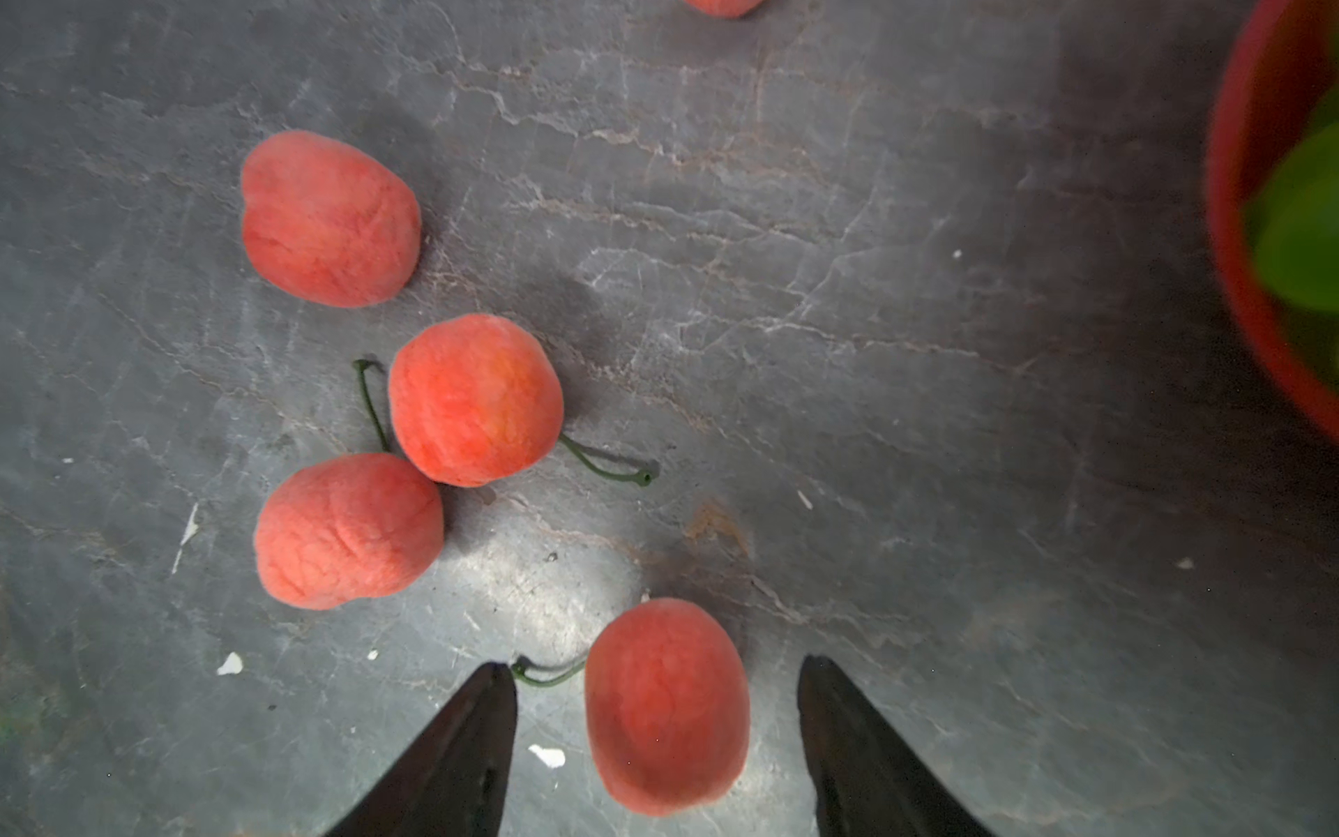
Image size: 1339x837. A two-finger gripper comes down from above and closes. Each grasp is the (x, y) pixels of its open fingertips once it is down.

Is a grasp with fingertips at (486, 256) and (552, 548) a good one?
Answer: Yes

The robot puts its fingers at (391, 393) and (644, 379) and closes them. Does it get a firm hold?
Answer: Yes

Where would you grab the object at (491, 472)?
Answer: [[506, 522], [517, 289]]

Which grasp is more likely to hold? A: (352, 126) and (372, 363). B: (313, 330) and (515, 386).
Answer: A

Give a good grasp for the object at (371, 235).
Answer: [[353, 359], [381, 127]]

